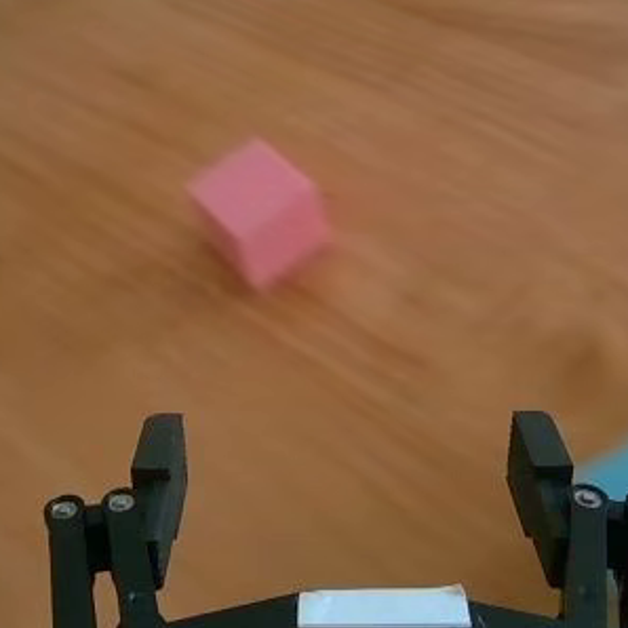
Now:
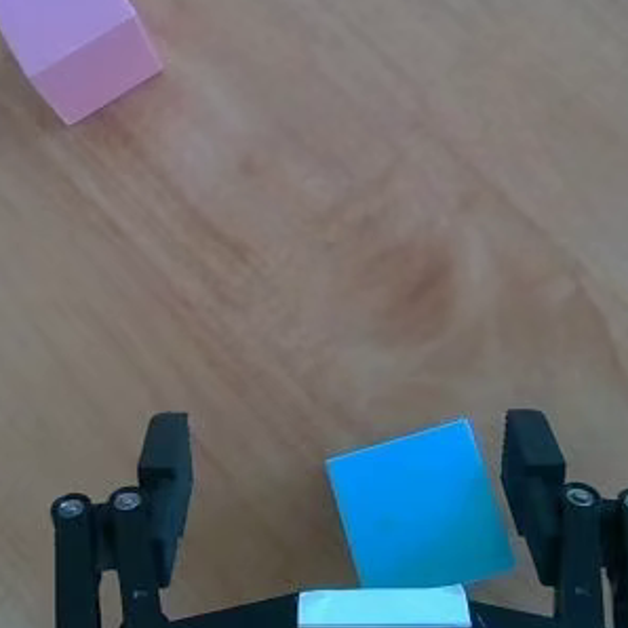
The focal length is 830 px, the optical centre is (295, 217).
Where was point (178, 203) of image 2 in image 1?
[357, 334]
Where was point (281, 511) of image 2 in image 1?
[507, 570]
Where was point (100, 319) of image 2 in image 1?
[310, 434]
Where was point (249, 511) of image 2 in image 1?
[478, 575]
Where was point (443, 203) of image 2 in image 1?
[576, 299]
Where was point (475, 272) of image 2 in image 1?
[619, 347]
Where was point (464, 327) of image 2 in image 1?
[624, 390]
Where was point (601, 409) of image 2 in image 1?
out of view
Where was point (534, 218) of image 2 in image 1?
out of view
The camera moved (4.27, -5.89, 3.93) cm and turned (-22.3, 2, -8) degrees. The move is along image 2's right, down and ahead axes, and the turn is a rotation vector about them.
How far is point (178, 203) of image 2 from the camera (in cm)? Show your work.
Match in image 1: (357, 334)
Lens distortion: small
With the camera's turn undone = (357, 334) rotated by (22.3, -2, 8) degrees = (334, 13)
Disparity in y = 13 - 203 = -190 px
Pixels from centre = 13 - 217 = -204 px
Depth = (focal length × move down - pixels from centre × move ahead) / disparity = (830 × (-5.89) - (-204) × 3.93) / (-190) = (-4888.7 - (-801.72)) / (-190) = -4086.98 / (-190) = 21.5 cm
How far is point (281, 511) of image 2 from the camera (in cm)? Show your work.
Match in image 1: (507, 570)
Lens distortion: small
With the camera's turn undone = (507, 570) rotated by (22.3, -2, 8) degrees = (435, 249)
Disparity in y = 249 - 511 = -262 px
Pixels from centre = 249 - 217 = 32 px
Depth = (focal length × move down - pixels from centre × move ahead) / disparity = (830 × (-5.89) - 32 × 3.93) / (-262) = (-4888.7 - 125.76) / (-262) = -5014.46 / (-262) = 19.1 cm
